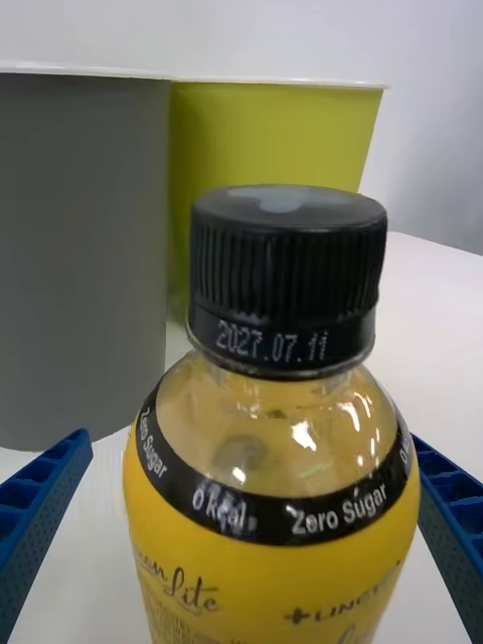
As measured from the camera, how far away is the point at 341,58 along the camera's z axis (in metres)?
0.488

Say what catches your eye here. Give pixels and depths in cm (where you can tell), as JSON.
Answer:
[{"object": "PET bottle", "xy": [278, 482]}, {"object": "gray bin", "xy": [79, 251], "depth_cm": 20.9}]

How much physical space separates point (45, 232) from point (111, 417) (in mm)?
141

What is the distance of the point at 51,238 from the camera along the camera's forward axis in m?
0.198

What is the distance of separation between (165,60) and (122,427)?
339 millimetres

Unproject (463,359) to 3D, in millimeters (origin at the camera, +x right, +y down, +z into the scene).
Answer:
(216, 34, 380)

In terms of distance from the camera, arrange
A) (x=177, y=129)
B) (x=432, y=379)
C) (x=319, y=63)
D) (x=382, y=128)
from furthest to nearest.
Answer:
(x=382, y=128) > (x=319, y=63) > (x=432, y=379) > (x=177, y=129)

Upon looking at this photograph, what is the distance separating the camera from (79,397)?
25.9 centimetres

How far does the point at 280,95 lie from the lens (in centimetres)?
25.3

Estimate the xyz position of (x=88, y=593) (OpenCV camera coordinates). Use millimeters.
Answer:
(-77, 137, 199)

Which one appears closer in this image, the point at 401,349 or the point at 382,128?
the point at 401,349

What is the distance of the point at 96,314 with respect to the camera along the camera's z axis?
0.235 m

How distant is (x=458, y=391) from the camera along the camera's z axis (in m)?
0.339

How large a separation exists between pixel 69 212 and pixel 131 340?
9.8cm

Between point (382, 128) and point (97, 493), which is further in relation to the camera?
point (382, 128)

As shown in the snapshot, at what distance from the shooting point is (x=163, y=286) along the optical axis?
11.52 inches

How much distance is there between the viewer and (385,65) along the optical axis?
531 mm

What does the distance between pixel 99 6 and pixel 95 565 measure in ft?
1.352
